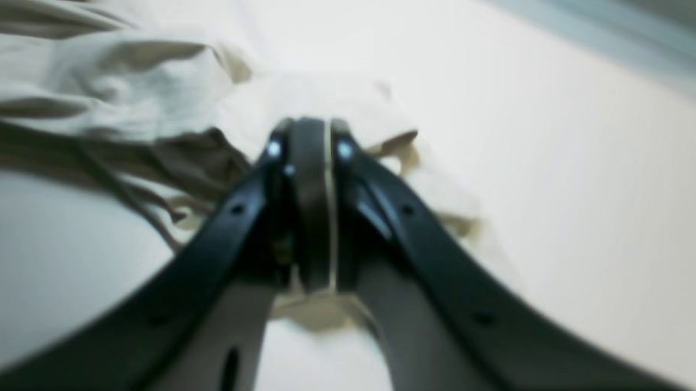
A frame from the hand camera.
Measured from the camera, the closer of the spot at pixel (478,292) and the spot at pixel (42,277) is the spot at pixel (478,292).
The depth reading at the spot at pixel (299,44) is three hundred eighty-two millimetres.
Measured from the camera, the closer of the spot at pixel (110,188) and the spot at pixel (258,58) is the spot at pixel (110,188).
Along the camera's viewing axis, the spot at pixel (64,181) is two hundred eighty-four millimetres out.
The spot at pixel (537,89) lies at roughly three hundred eighty-seven millimetres from the camera.
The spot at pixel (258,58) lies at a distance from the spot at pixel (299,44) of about forty-three millimetres.
